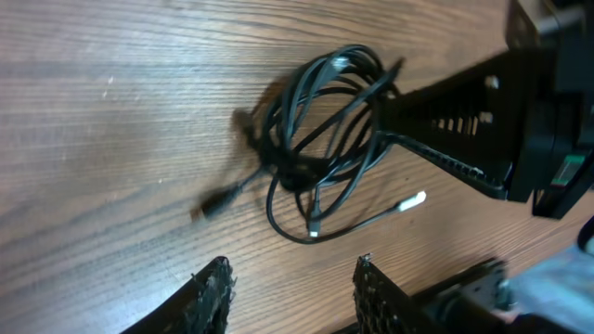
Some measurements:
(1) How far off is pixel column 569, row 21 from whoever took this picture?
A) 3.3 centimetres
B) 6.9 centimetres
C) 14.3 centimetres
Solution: C)
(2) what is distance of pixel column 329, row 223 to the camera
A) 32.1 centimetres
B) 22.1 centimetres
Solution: A)
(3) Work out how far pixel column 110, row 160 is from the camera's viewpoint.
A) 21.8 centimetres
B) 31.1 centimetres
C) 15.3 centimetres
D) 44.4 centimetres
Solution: A)
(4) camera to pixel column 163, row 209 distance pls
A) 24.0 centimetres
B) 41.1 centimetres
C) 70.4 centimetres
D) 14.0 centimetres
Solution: A)
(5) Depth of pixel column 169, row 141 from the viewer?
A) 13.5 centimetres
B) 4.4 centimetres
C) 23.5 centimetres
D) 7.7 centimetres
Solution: C)
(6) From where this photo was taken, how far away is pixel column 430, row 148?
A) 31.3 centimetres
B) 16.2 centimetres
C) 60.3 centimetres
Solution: B)
